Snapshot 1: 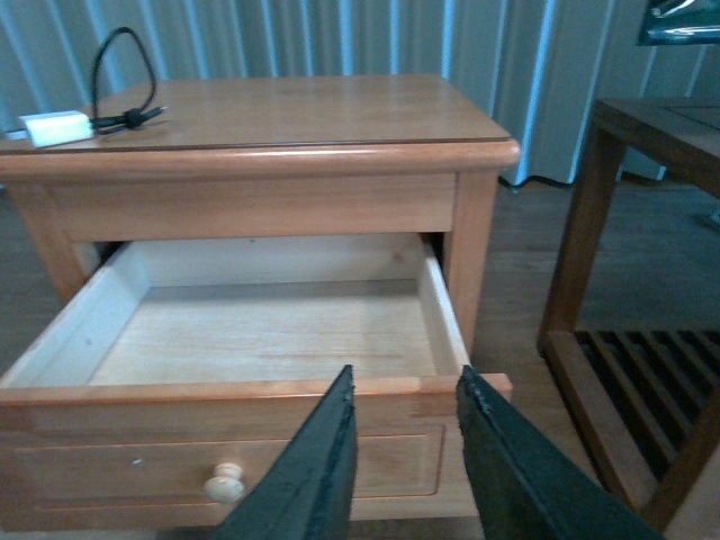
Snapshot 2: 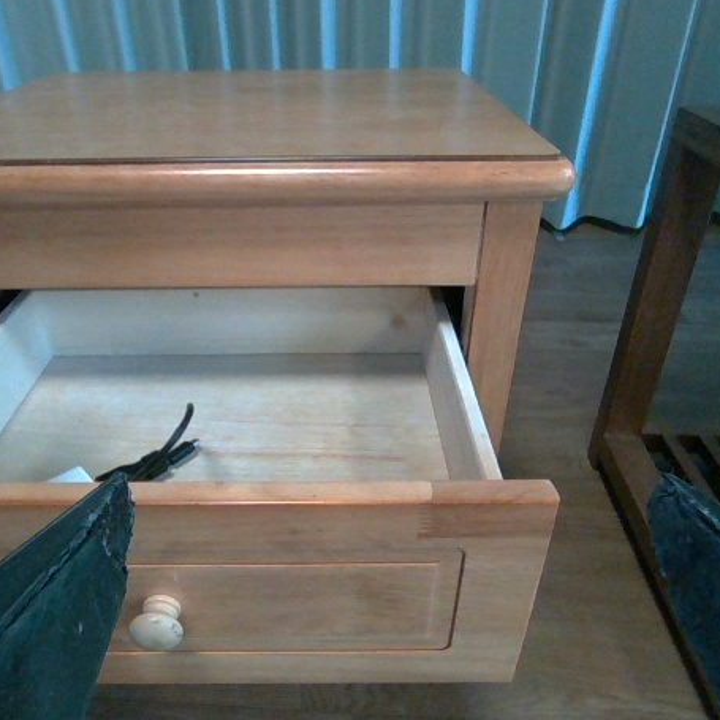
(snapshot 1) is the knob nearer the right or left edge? Left
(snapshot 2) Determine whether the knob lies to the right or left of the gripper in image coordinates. Left
